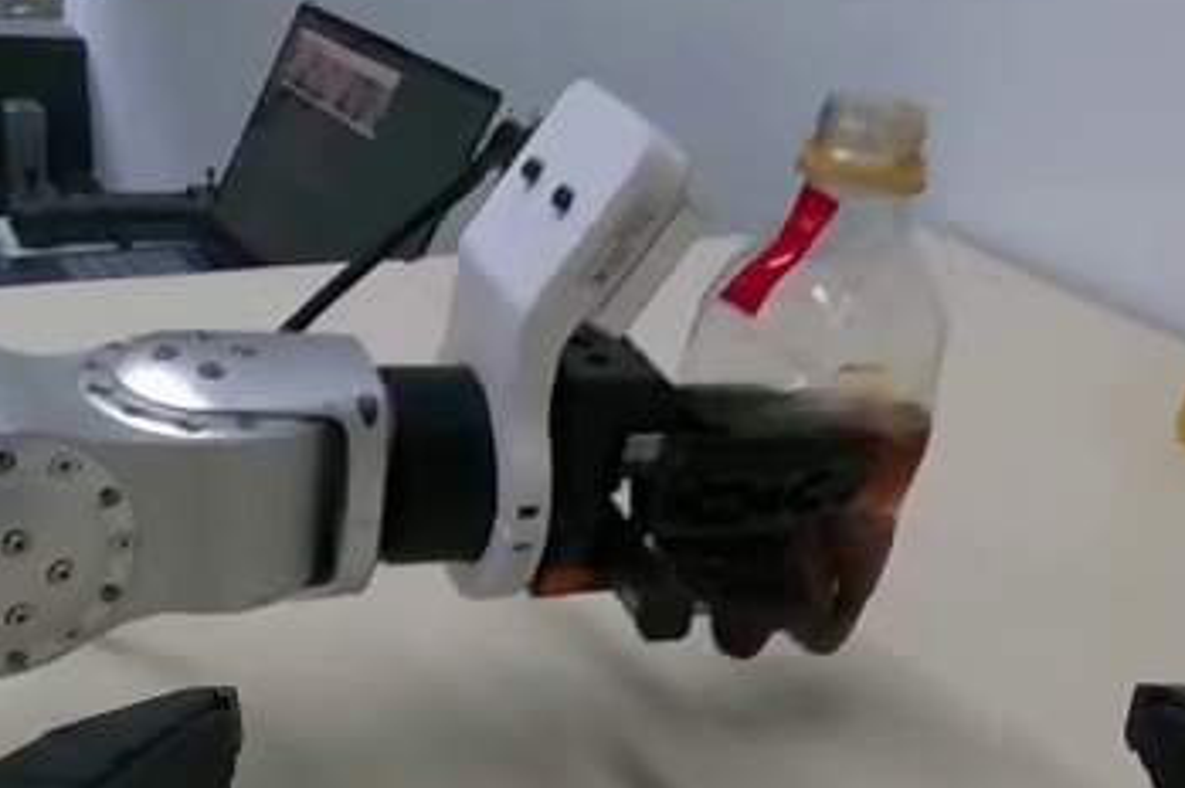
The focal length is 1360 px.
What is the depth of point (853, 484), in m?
0.33
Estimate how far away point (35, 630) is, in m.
0.26
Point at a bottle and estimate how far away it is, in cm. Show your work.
Pixel: (819, 331)
Edge pixels: (762, 646), (860, 97)
Apparent size = √((860 − 762)² + (646 − 97)²) = 558 px
True size ≈ 13.7 cm
Distance = focal length × true size ÷ apparent size = 1360 × 13.7 ÷ 558 = 33.4 cm
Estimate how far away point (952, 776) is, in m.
0.35
